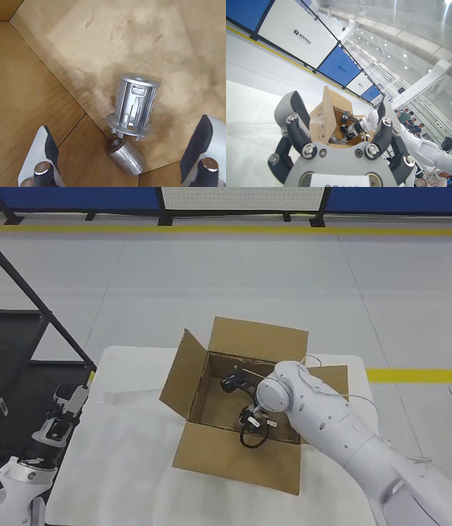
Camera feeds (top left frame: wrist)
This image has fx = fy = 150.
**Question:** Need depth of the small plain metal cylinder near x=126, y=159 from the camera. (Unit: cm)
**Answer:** 18.9 centimeters

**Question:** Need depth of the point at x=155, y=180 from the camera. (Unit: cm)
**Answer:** 20.9 centimeters

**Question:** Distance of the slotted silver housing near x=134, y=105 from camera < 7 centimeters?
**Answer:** no

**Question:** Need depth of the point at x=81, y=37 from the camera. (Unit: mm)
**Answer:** 186 millimeters

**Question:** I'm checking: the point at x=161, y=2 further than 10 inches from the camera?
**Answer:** no

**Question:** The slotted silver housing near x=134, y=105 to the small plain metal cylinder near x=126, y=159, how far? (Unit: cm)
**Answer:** 8.2 centimeters

